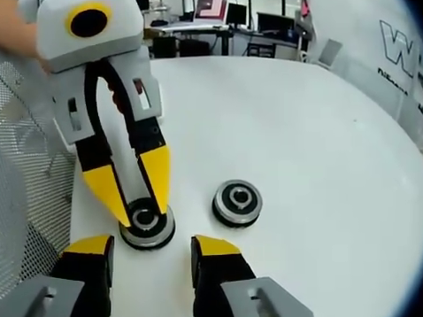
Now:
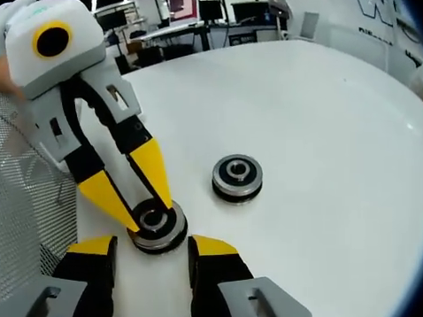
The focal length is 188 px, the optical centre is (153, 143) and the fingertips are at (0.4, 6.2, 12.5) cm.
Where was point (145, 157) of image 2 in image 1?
[154, 163]
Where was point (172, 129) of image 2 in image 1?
[182, 132]
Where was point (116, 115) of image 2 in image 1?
[136, 112]
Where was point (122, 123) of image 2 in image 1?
[140, 122]
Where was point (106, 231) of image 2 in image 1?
[101, 226]
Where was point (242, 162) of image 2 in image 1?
[246, 190]
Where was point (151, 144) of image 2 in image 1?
[163, 151]
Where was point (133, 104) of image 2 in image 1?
[155, 105]
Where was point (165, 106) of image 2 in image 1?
[179, 108]
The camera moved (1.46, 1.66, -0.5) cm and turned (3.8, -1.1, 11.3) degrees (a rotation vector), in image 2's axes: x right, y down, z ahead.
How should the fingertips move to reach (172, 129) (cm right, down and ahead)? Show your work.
In image 1: (182, 132)
Lens distortion: small
Without the rotation = (182, 132) rotated by (-3.8, 1.1, -11.3) degrees = (184, 139)
Shift in x = 184 - 172 = 12 px
Pixels from centre = 184 - 153 = 31 px
Depth = (focal length * move right - pixels from centre * move ahead) / shift = (188 * 1.46 - 31 * (-0.5)) / 12 = (274.48 - (-15.5)) / 12 = 289.98 / 12 = 24.2 cm
Right of the camera = (x - centre x) * depth / focal length = (172 - 153) * 24.2 / 188 = 2.4 cm
Down from the camera = (y - centre y) * depth / focal length = (129 - 143) * 24.2 / 188 = -1.8 cm
Offset = (right, down, depth) - fingertips = (2.4, -1.8, 24.2) - (0.4, 6.2, 12.5) = (2.0, -8.0, 11.7) cm
Between the fingers? no
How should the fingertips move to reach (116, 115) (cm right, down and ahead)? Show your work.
In image 1: (136, 112)
Lens distortion: small
Without the rotation = (136, 112) rotated by (-3.8, 1.1, -11.3) degrees = (135, 128)
Shift in x = 135 - 116 = 19 px
Pixels from centre = 135 - 153 = -18 px
Depth = (focal length * move right - pixels from centre * move ahead) / shift = (188 * 1.46 - (-18) * (-0.5)) / 19 = (274.48 - 9) / 19 = 265.48 / 19 = 14.0 cm
Right of the camera = (x - centre x) * depth / focal length = (116 - 153) * 14.0 / 188 = -2.8 cm
Down from the camera = (y - centre y) * depth / focal length = (115 - 143) * 14.0 / 188 = -2.1 cm
Offset = (right, down, depth) - fingertips = (-2.8, -2.1, 14.0) - (0.4, 6.2, 12.5) = (-3.2, -8.3, 1.5) cm
Between the fingers? no
